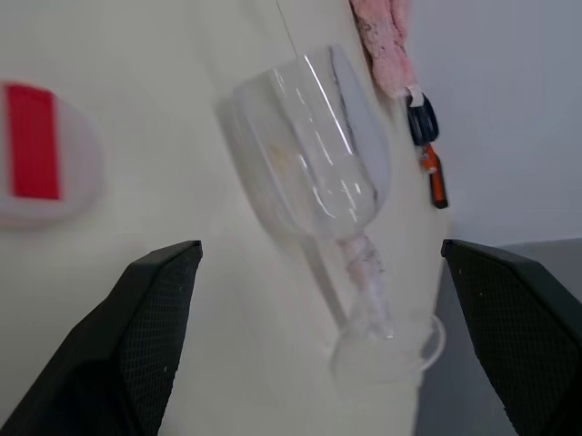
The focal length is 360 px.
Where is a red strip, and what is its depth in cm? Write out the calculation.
Pixel: (31, 113)
Opposite edges: (29, 87), (35, 197)
Apparent size = √((35 − 29)² + (197 − 87)²) = 110 px
Actual size ≈ 2.8 cm
Distance from the camera = focal length × actual size / apparent size = 360 × 2.8 / 110 = 9.2 cm
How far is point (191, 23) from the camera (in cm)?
17.3
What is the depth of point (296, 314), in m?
0.199
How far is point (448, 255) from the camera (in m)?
0.100
